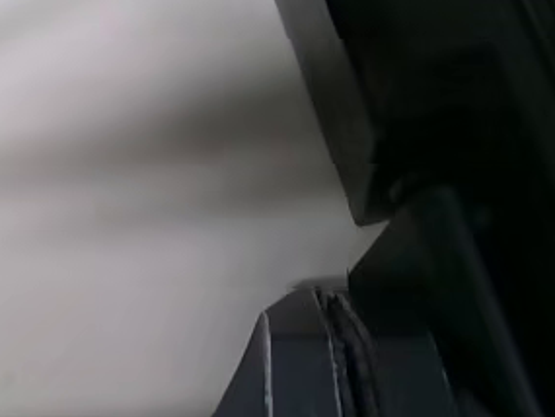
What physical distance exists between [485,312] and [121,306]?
0.049 meters

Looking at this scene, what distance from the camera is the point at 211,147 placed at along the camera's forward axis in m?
0.112

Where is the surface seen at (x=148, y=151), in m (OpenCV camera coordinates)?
(-0.019, -0.008, 0.111)

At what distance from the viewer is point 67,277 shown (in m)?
0.103

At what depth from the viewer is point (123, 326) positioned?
0.101m

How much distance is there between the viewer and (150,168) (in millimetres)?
110

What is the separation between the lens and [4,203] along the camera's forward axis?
0.106 metres

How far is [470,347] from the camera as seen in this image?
76mm

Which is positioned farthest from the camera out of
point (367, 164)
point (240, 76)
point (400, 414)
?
point (240, 76)

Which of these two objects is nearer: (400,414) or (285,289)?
(400,414)

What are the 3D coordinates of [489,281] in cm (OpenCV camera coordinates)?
(2.0, 0.7, 7.6)

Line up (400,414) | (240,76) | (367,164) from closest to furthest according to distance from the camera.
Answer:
(400,414) < (367,164) < (240,76)

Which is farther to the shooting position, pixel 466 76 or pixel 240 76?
pixel 240 76

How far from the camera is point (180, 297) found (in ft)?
0.341

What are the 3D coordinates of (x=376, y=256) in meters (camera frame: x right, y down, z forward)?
(0.012, 0.006, 0.094)

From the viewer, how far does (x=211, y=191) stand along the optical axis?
0.110m

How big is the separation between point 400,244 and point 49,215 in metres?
0.050

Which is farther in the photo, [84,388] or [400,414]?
[84,388]

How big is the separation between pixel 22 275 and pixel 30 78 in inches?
1.22

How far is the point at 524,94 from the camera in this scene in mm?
77
